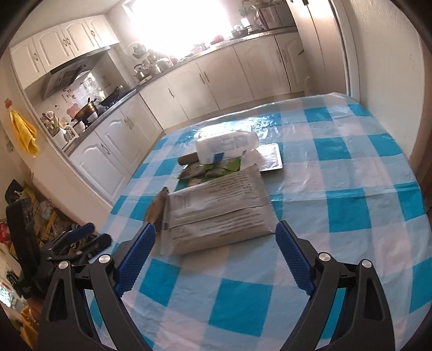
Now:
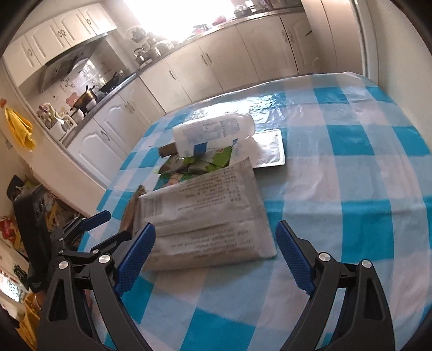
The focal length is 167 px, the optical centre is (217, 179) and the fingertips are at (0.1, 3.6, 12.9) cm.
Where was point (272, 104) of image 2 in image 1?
[269, 123]
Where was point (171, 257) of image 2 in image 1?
[201, 238]
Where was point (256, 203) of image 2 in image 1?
[264, 195]
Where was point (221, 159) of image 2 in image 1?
[233, 166]
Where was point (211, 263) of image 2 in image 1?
[232, 241]
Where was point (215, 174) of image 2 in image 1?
[232, 175]
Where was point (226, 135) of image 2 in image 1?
[238, 147]
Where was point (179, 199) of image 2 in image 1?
[204, 194]
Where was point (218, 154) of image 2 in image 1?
[231, 162]
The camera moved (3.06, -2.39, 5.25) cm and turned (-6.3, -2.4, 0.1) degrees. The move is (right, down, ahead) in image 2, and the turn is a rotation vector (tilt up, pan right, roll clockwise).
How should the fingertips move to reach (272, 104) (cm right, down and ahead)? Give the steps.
In image 1: (269, 123)
Lens distortion: too large to triangulate
Estimated depth: about 25.2 cm
Right of the camera: about 9.3 cm
Down from the camera: about -12.7 cm
Offset = (right, down, depth) - fingertips = (9.3, -12.7, 25.2) - (0.1, 3.6, 12.9) = (9.2, -16.3, 12.3) cm
Between the fingers? no
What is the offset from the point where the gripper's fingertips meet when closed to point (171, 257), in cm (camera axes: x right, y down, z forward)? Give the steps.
In image 1: (201, 238)
Lens distortion: too large to triangulate
Estimated depth: about 13.7 cm
Right of the camera: about -4.2 cm
Down from the camera: about 7.2 cm
Offset = (right, down, depth) - fingertips = (-4.2, 7.2, 13.7) - (0.1, 3.6, 12.9) = (-4.3, 3.6, 0.8) cm
Between the fingers? no
